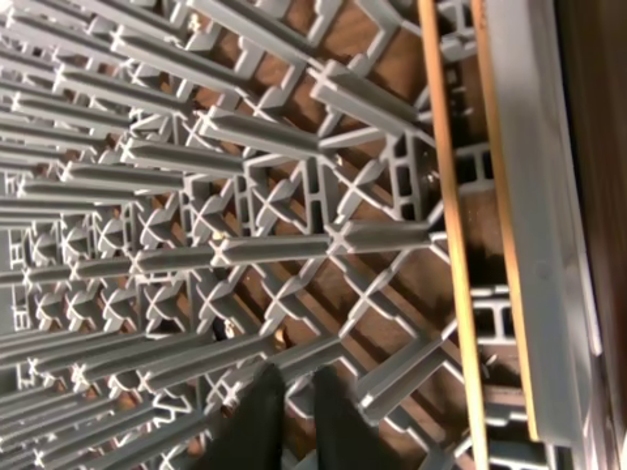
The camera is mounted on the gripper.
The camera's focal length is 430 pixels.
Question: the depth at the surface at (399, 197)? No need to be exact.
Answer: The camera is 21 centimeters from the surface at (399, 197).

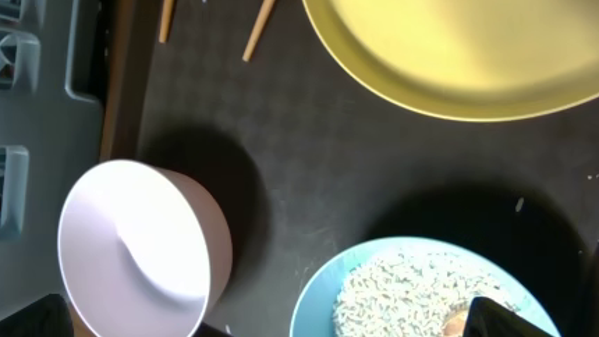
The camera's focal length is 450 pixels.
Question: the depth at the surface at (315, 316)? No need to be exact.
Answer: The camera is 23 centimeters from the surface at (315, 316).

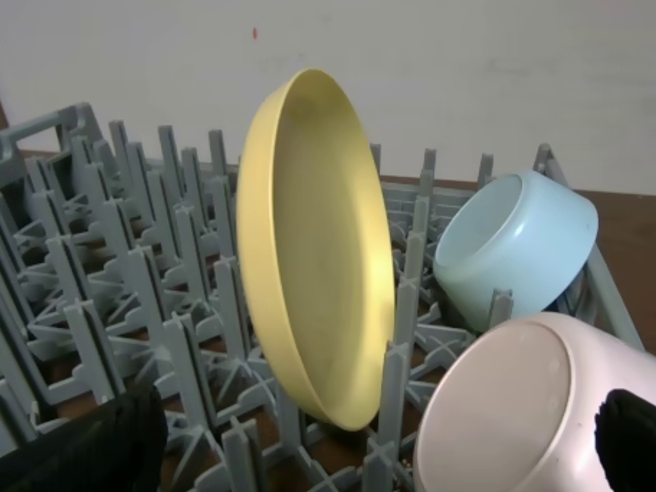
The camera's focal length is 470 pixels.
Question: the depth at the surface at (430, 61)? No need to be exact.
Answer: The camera is 54 centimeters from the surface at (430, 61).

